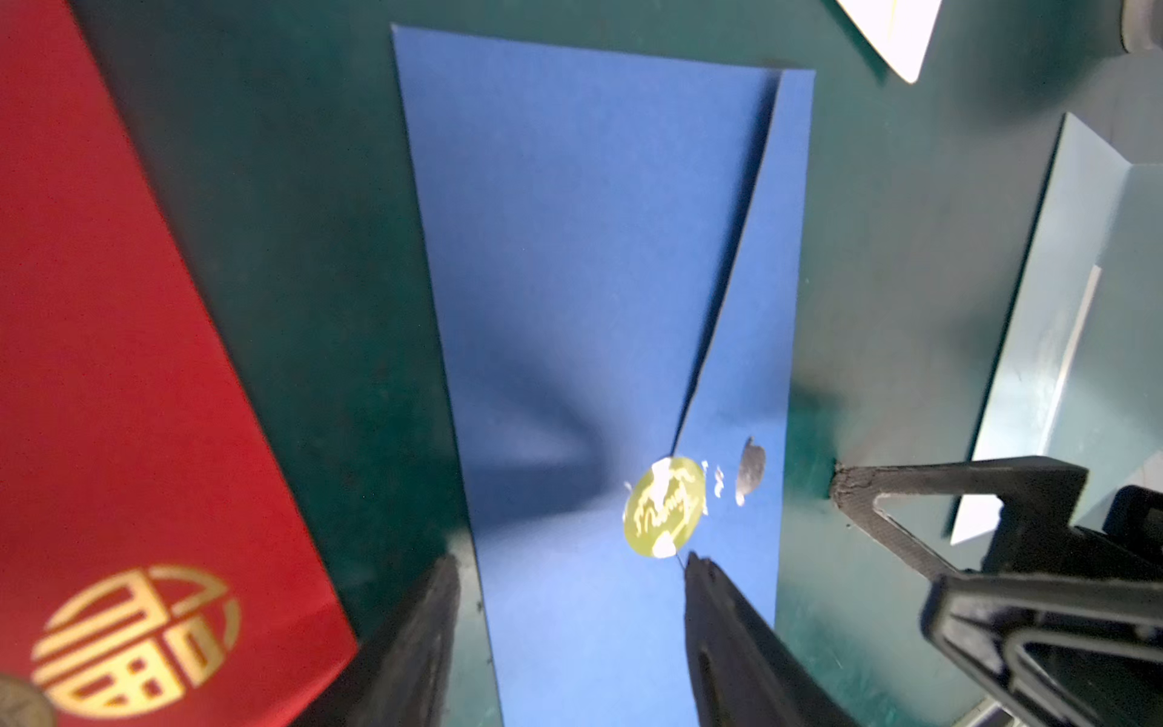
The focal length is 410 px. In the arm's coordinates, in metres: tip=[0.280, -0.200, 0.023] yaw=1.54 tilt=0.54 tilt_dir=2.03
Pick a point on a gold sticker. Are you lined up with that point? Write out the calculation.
Gold sticker: at (668, 498)
Where the gripper would land: (551, 545)
Offset right in the picture ≈ 0.038 m
Offset up in the picture ≈ 0.002 m
Picture right, in the arm's axes = (cos(yaw), sin(yaw)) = (cos(1.54), sin(1.54)) = (0.031, 1.000)
Picture up, in the arm's axes = (-sin(yaw), cos(yaw)) = (-1.000, 0.031)
Move = offset right · picture right + offset up · picture up = 0.038 · (0.031, 1.000) + 0.002 · (-1.000, 0.031) = (-0.001, 0.038) m
Goal = tip + move = (0.280, -0.200) + (-0.001, 0.038) = (0.279, -0.162) m
Length of the move = √((-0.001)² + 0.038²) = 0.038 m
Lined up (within 0.02 m)? 0.038 ≥ 0.02, so no
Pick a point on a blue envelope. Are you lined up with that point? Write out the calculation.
Blue envelope: at (611, 172)
Where the gripper would land: (551, 545)
Offset right in the picture ≈ 0.015 m
Offset up in the picture ≈ 0.088 m
Picture right, in the arm's axes = (cos(yaw), sin(yaw)) = (cos(1.54), sin(1.54)) = (0.031, 1.000)
Picture up, in the arm's axes = (-sin(yaw), cos(yaw)) = (-1.000, 0.031)
Move = offset right · picture right + offset up · picture up = 0.015 · (0.031, 1.000) + 0.088 · (-1.000, 0.031) = (-0.088, 0.018) m
Goal = tip + move = (0.280, -0.200) + (-0.088, 0.018) = (0.192, -0.182) m
Length of the move = √((-0.088)² + 0.018²) = 0.090 m
Lined up (within 0.02 m)? 0.090 ≥ 0.02, so no
